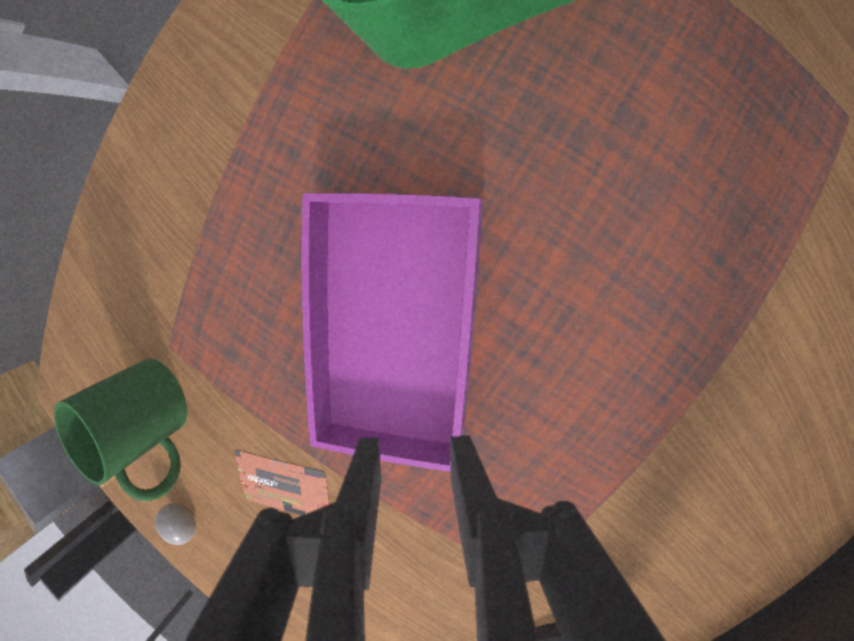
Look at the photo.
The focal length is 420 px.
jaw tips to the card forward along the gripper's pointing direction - 17 centimetres
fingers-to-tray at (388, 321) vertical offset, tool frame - Up 2 centimetres
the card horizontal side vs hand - Left
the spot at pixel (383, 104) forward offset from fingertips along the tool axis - 13 centimetres
